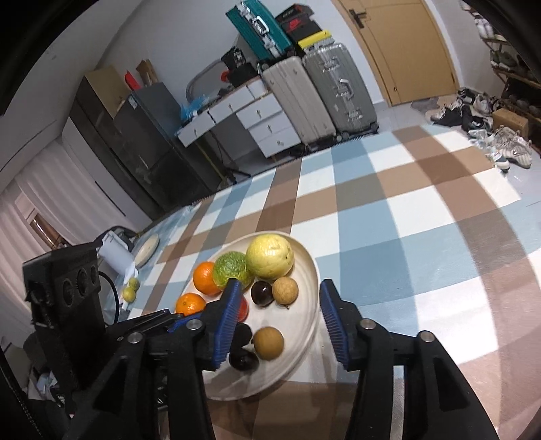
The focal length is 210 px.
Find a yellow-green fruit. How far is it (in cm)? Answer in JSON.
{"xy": [269, 254], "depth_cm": 19.7}
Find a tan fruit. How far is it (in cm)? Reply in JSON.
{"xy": [284, 287], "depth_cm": 18.5}
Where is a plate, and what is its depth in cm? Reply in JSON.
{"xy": [226, 384], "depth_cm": 15.5}
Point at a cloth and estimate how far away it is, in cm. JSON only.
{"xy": [419, 233], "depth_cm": 17.1}
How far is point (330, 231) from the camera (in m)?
0.239
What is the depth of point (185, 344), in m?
0.064
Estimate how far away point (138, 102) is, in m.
1.321
